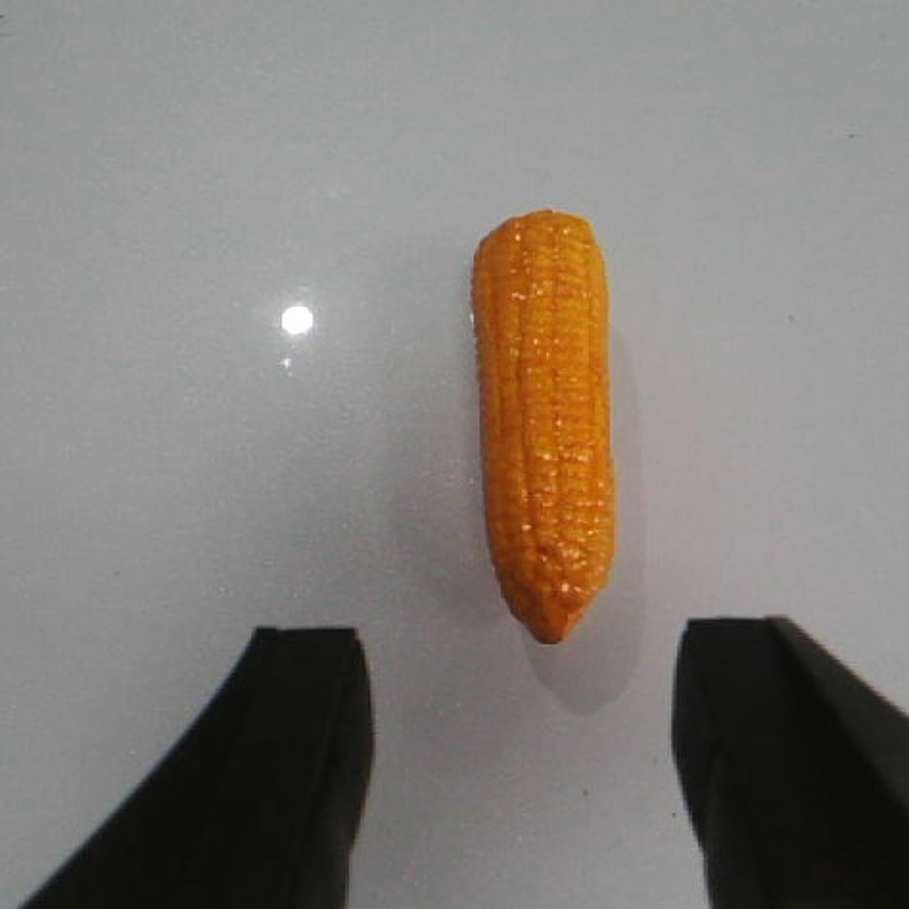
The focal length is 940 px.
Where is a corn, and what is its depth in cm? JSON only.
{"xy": [537, 269], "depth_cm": 28.7}
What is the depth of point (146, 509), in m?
0.31
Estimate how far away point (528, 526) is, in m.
0.26
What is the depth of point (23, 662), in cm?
28.9
